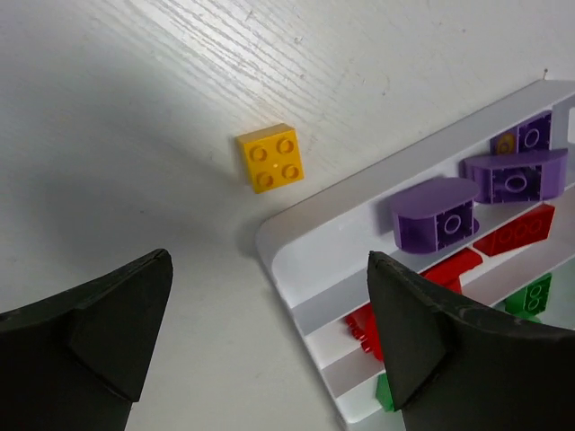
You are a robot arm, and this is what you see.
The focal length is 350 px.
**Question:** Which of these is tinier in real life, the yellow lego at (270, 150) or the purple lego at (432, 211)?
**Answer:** the yellow lego

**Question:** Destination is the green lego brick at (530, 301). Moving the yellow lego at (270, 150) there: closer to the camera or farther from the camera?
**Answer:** farther

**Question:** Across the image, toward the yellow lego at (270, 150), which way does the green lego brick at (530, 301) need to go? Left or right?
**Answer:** left

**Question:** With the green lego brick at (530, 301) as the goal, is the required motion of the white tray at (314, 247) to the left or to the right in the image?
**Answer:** right

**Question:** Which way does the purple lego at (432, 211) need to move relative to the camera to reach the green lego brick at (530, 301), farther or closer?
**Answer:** farther

